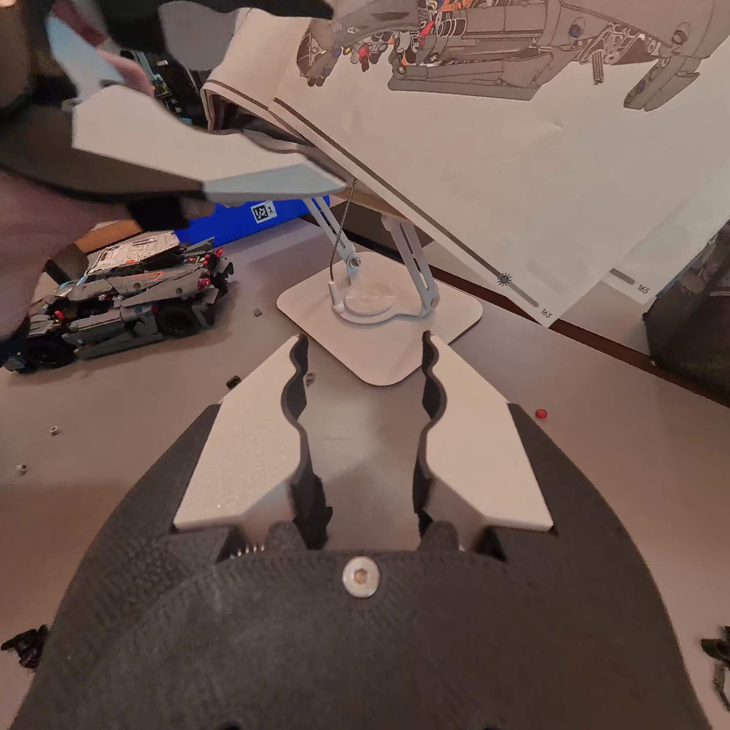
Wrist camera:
- measured distance the surface at (699, 419) to the table near (592, 454) (inches): 3.5
- how much farther the table near (592, 454) is than the instruction booklet near (493, 166) (inches): 3.3
- 3D dist the surface at (677, 409) to the surface at (589, 182) (inches): 8.4
- which nearer the stand near (379, 316) or the surface at (477, 457): surface at (477, 457)
- range delta the blue bin near (237, 225) minus the surface at (607, 89) (inches): 16.8
